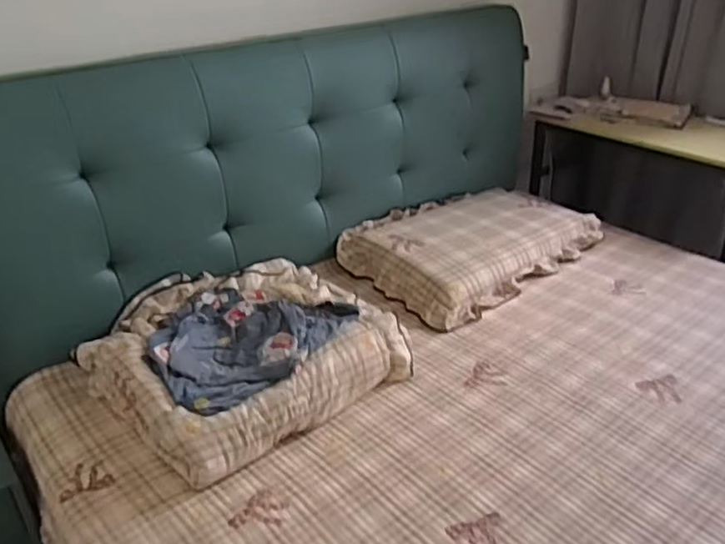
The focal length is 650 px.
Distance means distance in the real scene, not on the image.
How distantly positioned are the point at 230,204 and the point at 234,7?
1.174m

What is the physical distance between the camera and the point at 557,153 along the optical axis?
8.793 feet

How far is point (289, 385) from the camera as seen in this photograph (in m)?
1.275

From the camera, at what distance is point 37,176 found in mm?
1335

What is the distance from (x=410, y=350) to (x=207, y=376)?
1.465ft

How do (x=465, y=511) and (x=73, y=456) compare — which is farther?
(x=73, y=456)

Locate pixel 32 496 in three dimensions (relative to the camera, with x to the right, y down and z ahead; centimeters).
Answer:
(-66.8, 45.5, 132.4)

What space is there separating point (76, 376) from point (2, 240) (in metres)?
0.324

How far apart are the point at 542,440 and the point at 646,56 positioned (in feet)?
5.488

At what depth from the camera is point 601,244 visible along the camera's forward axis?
1976 millimetres

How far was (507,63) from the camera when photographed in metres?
2.081

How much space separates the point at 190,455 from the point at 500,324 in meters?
0.812

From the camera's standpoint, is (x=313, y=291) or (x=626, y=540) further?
(x=313, y=291)

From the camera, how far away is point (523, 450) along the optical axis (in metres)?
1.249

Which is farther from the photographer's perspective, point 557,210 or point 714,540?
point 557,210

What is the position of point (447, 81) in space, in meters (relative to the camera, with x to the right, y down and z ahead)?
(0.250, -0.559, 1.920)

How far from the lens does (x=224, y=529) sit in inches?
43.91

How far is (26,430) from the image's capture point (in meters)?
1.366

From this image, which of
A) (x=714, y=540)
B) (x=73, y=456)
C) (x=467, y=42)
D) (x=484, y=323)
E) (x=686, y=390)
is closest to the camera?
(x=714, y=540)

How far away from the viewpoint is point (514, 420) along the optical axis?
4.331ft

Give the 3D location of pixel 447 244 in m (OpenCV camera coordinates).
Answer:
(0.232, -0.076, 1.784)

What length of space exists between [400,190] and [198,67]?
0.715m

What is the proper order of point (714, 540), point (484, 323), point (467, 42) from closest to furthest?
1. point (714, 540)
2. point (484, 323)
3. point (467, 42)
